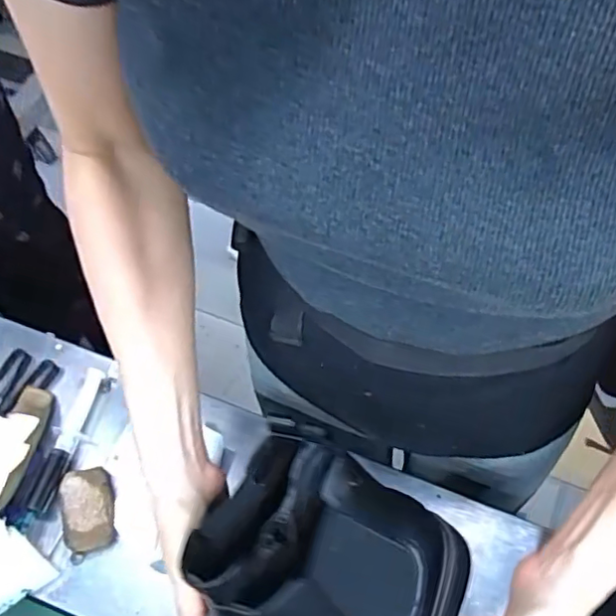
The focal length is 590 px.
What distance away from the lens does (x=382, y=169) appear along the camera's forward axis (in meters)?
0.228

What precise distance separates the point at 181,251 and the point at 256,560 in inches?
8.41

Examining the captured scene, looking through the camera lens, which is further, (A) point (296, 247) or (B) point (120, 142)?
(B) point (120, 142)

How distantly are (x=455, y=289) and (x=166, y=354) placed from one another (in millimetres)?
231

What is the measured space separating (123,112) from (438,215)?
236 mm

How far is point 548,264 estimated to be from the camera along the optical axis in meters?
0.221

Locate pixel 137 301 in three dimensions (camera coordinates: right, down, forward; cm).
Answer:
(-10.7, 0.2, 40.9)

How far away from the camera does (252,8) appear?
21.0cm

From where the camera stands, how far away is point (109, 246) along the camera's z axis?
40.1 cm

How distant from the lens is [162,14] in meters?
0.221

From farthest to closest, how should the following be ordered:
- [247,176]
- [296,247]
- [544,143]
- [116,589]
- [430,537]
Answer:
[116,589], [430,537], [296,247], [247,176], [544,143]

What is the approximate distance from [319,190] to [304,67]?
1.66 inches

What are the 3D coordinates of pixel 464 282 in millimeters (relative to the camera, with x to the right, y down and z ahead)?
(65, -8, 243)

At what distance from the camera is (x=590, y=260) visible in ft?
0.707

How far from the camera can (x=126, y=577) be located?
19.89 inches

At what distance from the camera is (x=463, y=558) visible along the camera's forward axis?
0.408 m

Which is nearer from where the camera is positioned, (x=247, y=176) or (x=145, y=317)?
(x=247, y=176)

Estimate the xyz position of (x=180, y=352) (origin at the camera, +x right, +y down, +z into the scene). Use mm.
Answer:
(-85, 36, 422)

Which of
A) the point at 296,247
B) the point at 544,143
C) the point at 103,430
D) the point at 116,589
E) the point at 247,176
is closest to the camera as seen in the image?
the point at 544,143

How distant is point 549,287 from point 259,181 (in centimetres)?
12.1

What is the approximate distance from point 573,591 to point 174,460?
270 millimetres

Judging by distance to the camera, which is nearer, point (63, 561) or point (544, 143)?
point (544, 143)

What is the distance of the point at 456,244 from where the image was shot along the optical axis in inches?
9.13
